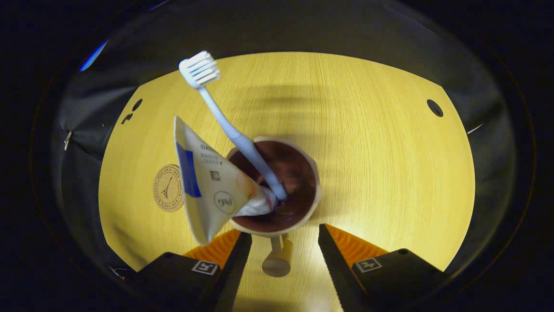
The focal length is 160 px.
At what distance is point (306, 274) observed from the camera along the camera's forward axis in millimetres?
150

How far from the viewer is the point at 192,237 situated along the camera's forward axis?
18.6cm

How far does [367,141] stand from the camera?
0.201 meters

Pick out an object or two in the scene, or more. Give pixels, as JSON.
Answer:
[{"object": "pale blue plastic toothbrush", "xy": [249, 151]}, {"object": "cream ceramic cup", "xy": [299, 183]}]

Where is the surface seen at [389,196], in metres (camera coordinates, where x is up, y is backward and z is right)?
(-0.063, -0.171, 0.158)

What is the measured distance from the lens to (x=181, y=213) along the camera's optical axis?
0.202m

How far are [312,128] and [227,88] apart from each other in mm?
189

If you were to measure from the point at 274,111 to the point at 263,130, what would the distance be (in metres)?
0.040

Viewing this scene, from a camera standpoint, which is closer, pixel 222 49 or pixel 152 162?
pixel 152 162

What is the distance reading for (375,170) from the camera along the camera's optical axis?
0.610 feet

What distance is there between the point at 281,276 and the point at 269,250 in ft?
0.345

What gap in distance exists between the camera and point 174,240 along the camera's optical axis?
0.187m

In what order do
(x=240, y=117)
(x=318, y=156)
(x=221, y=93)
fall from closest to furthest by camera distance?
(x=318, y=156)
(x=240, y=117)
(x=221, y=93)

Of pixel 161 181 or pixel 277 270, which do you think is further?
pixel 161 181

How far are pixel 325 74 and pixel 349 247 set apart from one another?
12.11 inches

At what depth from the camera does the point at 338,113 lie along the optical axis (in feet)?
0.726

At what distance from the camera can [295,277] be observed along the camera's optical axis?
15.0cm

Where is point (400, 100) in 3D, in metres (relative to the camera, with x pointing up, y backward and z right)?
(0.128, -0.216, 0.242)
